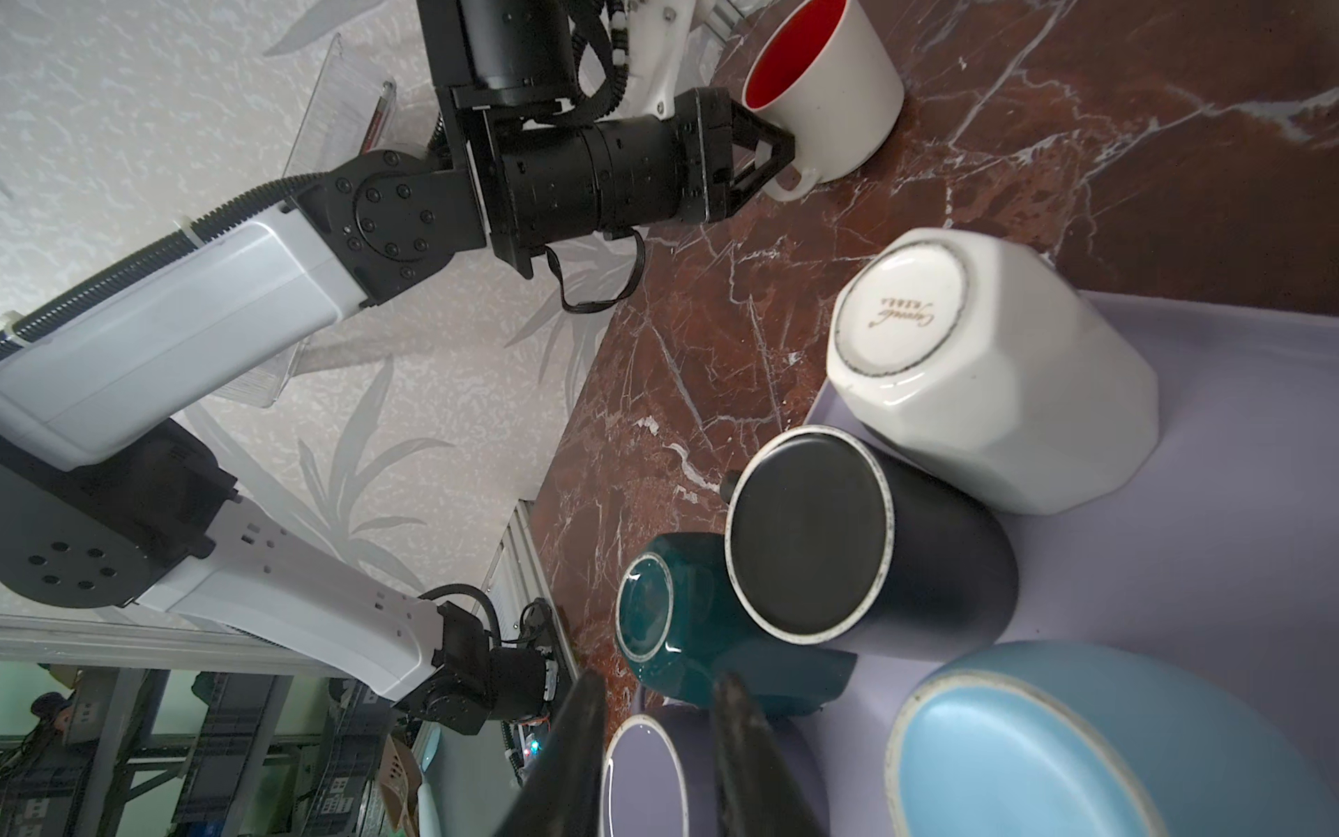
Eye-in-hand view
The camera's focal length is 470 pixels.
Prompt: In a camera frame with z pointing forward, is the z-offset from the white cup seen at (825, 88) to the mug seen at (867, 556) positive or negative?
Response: negative

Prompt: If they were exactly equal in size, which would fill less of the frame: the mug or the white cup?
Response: the white cup

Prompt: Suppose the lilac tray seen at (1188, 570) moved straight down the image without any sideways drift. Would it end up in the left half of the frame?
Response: no

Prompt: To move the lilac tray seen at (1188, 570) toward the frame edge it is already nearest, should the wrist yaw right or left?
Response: left

